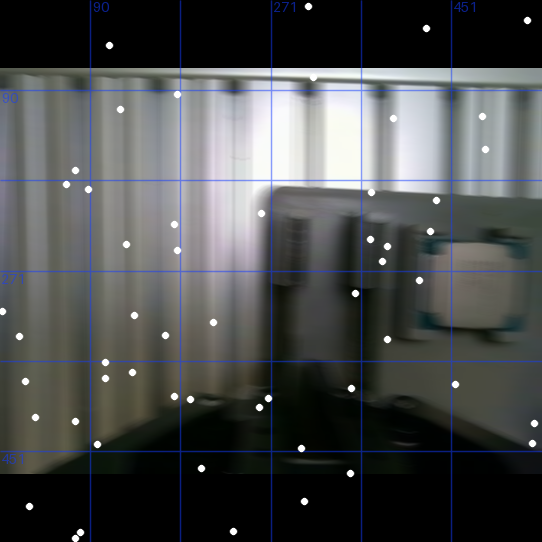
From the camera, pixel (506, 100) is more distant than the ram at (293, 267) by 3.5 cm.
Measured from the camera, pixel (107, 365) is 17.8 cm away.
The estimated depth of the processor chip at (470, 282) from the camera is 16.2 cm.
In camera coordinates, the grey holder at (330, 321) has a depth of 17.4 cm.
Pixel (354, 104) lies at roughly 18.0 cm from the camera.
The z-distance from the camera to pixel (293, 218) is 15.0 cm.
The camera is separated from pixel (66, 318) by 17.7 cm.
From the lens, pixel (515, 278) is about 16.4 cm away.
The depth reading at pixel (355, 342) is 17.1 cm.
